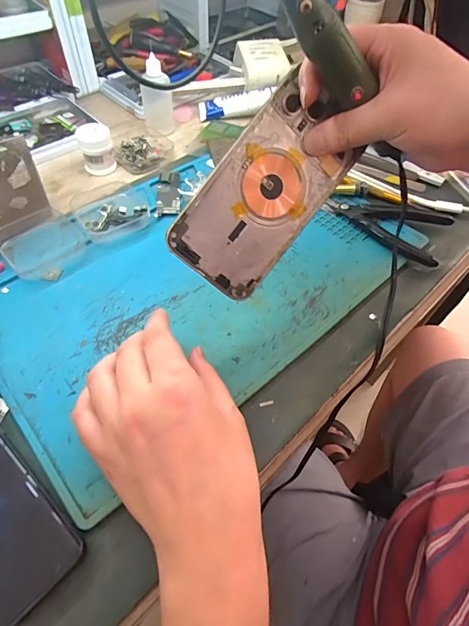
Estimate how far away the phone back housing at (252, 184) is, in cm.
27.3
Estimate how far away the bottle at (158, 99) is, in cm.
44.8
